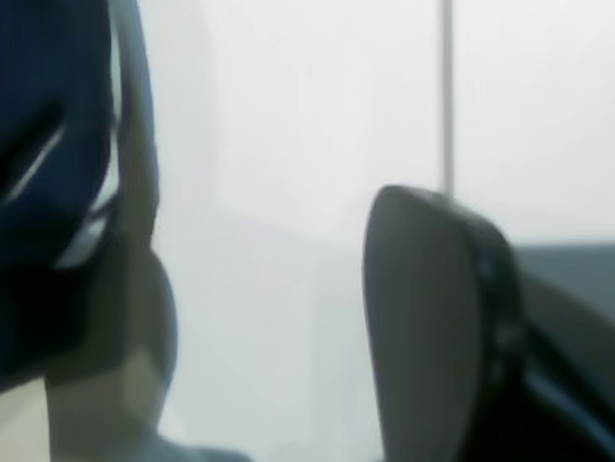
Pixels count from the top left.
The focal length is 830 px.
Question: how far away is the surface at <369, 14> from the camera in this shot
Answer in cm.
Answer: 12 cm

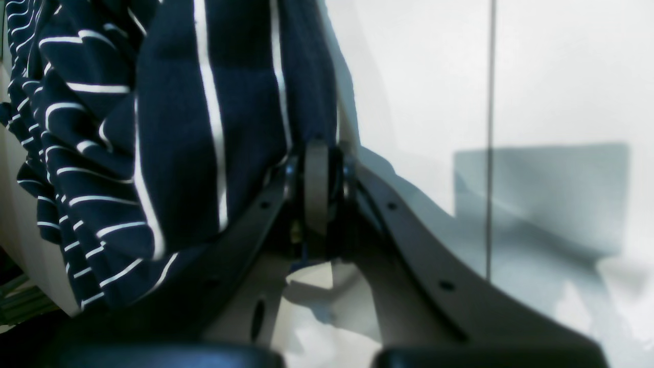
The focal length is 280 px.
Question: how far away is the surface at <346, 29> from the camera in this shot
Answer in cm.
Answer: 11 cm

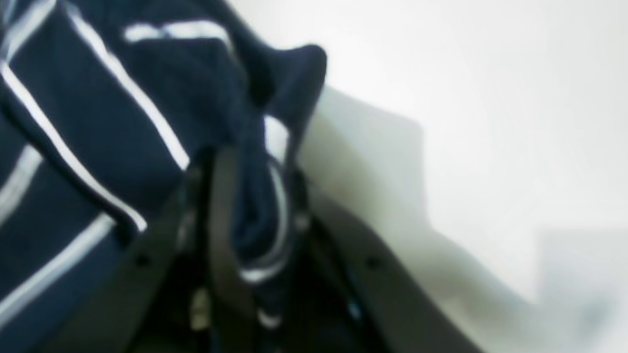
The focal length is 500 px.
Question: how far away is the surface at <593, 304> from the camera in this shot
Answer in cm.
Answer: 13 cm

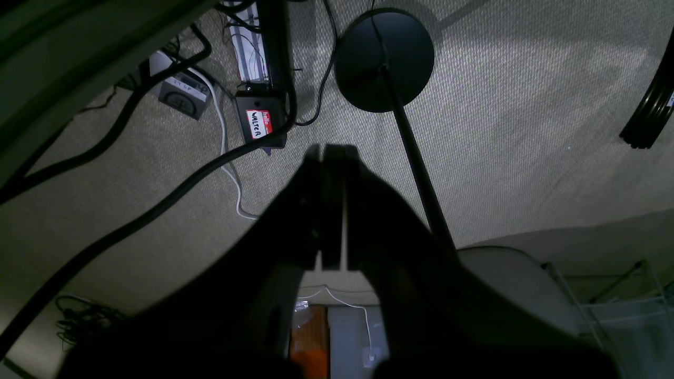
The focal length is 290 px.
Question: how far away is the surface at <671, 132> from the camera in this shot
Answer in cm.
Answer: 78 cm

